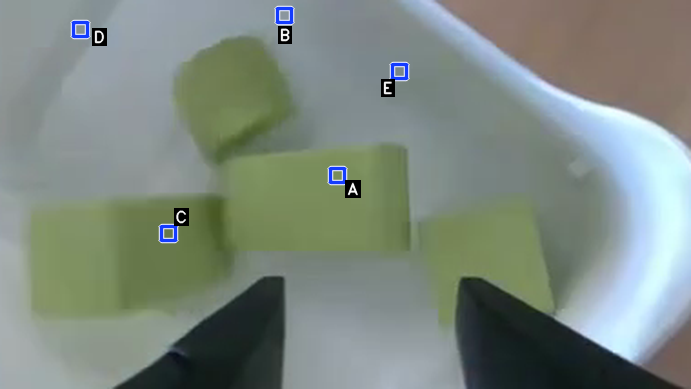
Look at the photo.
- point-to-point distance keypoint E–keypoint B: 1.7 inches
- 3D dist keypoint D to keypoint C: 3.6 inches
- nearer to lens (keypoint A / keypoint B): keypoint A
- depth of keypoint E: 7.4 inches
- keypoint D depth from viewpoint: 8.3 inches
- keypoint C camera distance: 6.8 inches
